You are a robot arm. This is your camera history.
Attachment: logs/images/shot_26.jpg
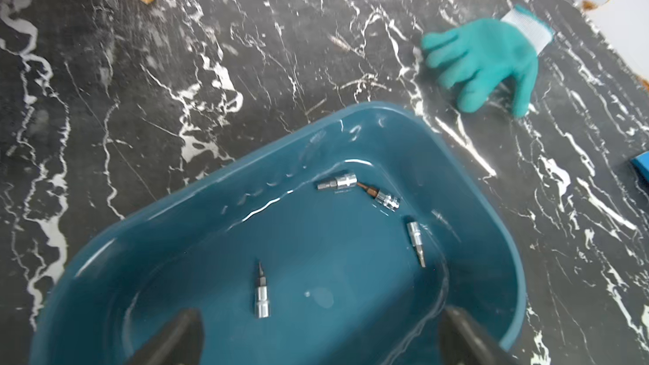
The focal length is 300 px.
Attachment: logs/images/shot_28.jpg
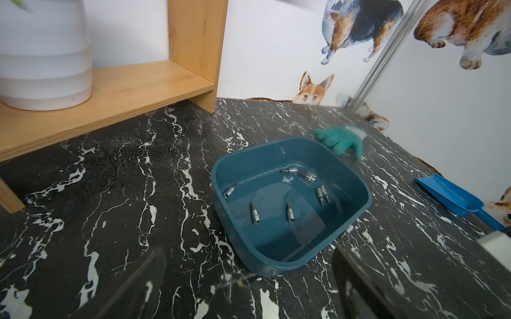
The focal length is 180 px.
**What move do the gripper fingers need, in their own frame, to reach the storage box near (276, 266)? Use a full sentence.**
Along the gripper's own axes, the storage box near (276, 266) is offset from the fingertips by 2.6 centimeters right, 8.2 centimeters down and 4.9 centimeters forward.

